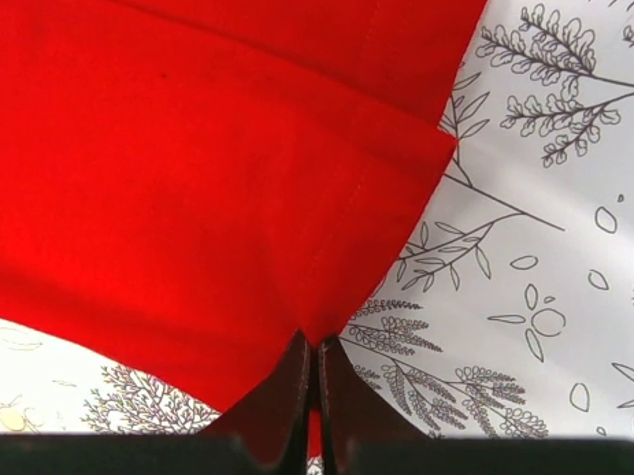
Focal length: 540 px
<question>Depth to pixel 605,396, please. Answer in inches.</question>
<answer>5.5 inches</answer>
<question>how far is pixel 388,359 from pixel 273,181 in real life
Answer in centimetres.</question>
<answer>5.9 centimetres</answer>
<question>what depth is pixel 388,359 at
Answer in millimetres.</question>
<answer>151 millimetres</answer>
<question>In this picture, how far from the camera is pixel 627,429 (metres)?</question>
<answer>0.141 metres</answer>
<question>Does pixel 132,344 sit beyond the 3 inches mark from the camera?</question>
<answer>Yes</answer>
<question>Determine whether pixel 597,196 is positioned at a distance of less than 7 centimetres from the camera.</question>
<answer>No</answer>
